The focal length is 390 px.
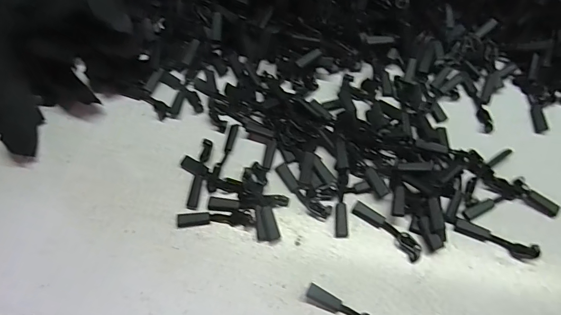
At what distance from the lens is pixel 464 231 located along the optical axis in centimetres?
27.5

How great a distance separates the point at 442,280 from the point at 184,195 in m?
0.190

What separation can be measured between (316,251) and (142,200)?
0.133 metres

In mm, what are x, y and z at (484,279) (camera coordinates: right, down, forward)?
(136, 81, 259)

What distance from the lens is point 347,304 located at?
25.2 cm

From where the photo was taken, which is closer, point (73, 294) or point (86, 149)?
point (73, 294)

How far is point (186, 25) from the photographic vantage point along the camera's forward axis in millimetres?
333

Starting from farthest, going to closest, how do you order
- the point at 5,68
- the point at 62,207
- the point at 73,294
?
the point at 5,68
the point at 62,207
the point at 73,294

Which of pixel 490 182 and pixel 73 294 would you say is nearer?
pixel 73 294

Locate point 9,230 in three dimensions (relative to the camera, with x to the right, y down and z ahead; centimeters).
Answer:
(-19.5, 5.3, 28.0)

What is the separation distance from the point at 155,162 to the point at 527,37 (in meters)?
0.323

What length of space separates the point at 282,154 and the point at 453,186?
0.422 ft

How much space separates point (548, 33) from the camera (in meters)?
0.315

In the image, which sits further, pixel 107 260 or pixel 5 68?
pixel 5 68

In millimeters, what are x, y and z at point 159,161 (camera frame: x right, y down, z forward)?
(-95, 4, 304)

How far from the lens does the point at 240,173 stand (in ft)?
0.952

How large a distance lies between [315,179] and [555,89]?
216 mm

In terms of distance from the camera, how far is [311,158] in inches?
11.35

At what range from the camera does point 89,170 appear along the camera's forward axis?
0.299 metres

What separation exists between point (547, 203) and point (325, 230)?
159mm

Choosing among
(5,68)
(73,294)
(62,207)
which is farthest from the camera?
(5,68)

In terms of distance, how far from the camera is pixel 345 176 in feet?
0.958

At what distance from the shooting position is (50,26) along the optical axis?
1.055ft
